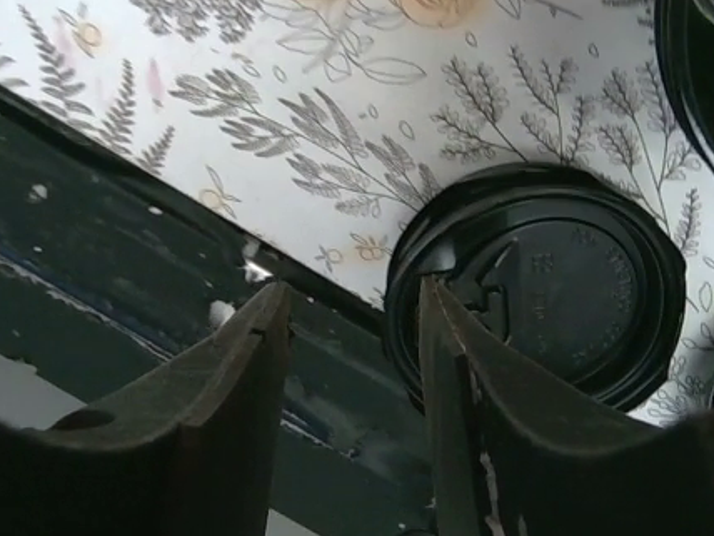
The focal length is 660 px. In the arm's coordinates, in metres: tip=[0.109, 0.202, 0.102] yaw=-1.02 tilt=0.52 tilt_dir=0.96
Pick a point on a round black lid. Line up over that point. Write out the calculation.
Round black lid: pixel (571, 274)
Going straight down, the gripper lands at: (414, 171)
Error right in the picture ~ 0.054 m
Error up in the picture ~ -0.023 m
Picture right, in the arm's axes = (cos(yaw), sin(yaw)) = (cos(-1.02), sin(-1.02)) = (0.523, -0.852)
Picture up, in the arm's axes = (-sin(yaw), cos(yaw)) = (0.852, 0.523)
Move = error right * picture right + error up * picture up = 0.054 * (0.523, -0.852) + (-0.023) * (0.852, 0.523) = (0.009, -0.058) m
Target = tip + move = (0.109, 0.202) + (0.009, -0.058) = (0.118, 0.144) m
Length of the move = sqrt(0.009**2 + (-0.058)**2) = 0.059 m
Already lined up (within 0.02 m)? 0.059 >= 0.02, so no
